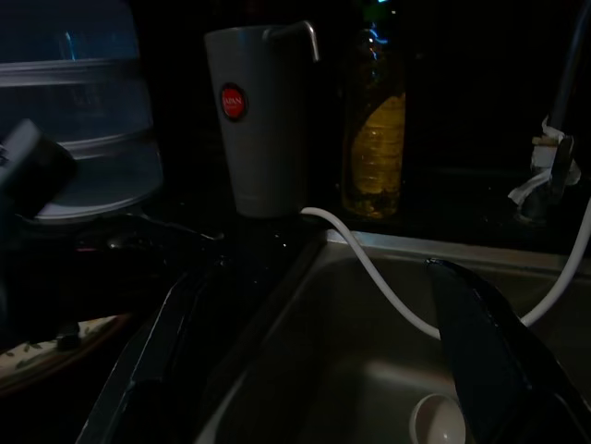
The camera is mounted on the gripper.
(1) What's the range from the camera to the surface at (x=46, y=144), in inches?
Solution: Roughly 9.5 in
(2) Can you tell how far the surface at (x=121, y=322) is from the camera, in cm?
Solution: Roughly 30.3 cm
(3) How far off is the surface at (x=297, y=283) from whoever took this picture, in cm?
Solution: Roughly 41.9 cm
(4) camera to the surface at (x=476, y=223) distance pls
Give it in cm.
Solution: Roughly 47.1 cm
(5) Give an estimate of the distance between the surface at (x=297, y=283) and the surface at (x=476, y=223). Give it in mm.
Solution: Roughly 240 mm
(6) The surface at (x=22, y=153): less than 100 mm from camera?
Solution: No
